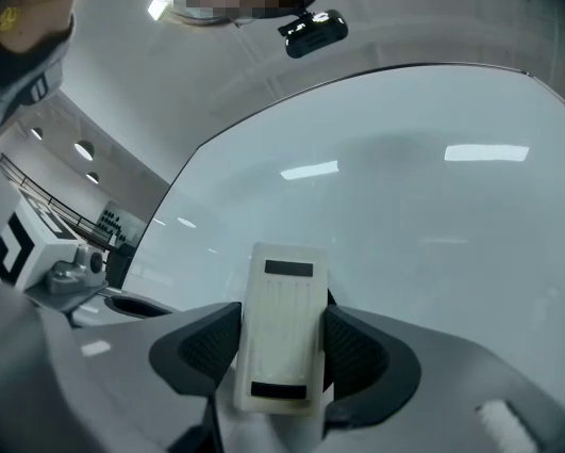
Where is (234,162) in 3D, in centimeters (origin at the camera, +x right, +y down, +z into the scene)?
(-11.9, -15.8, 37.5)

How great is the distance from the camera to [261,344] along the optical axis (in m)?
0.082

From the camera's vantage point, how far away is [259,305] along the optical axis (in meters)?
0.091

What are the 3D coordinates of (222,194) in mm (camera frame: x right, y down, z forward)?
(-125, -67, 324)

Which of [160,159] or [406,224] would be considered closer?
[406,224]

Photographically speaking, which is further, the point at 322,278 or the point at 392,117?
the point at 392,117

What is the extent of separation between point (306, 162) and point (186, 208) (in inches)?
13.66

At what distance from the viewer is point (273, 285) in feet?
0.314

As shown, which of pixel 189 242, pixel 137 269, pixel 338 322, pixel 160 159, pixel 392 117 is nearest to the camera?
pixel 338 322

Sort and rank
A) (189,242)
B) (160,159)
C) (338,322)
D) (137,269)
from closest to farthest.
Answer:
(338,322)
(189,242)
(137,269)
(160,159)

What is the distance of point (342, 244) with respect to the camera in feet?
0.479

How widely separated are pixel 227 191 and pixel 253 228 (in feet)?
0.474

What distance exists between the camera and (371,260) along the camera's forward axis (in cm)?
12.5

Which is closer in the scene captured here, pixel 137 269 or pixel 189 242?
pixel 189 242

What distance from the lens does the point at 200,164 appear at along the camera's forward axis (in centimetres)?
52.9

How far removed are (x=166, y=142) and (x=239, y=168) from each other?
8.816 feet

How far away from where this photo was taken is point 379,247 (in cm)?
12.7

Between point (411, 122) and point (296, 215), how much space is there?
215mm

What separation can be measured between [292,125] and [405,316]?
0.375 meters

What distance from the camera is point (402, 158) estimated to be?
0.500ft

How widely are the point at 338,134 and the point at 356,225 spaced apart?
0.163 meters

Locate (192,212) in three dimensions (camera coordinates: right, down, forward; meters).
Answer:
(-0.224, -0.034, 0.367)

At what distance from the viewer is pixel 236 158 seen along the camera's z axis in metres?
0.382
